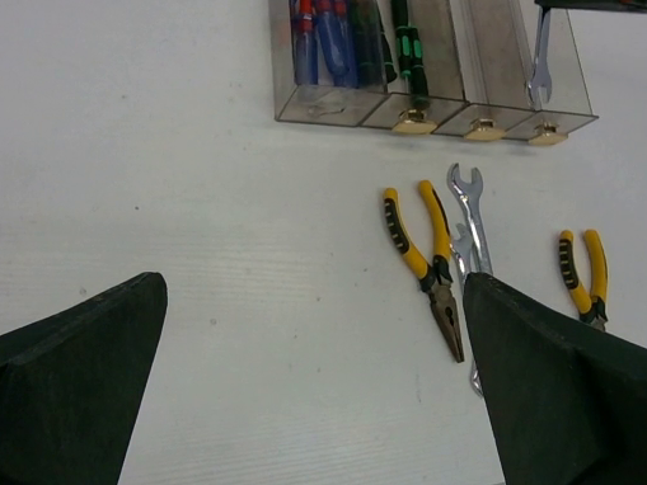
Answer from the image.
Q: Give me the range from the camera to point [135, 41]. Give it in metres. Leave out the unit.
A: 0.393
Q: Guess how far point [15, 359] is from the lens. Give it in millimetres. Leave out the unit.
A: 84
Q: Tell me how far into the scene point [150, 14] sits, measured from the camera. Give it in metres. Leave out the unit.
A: 0.402
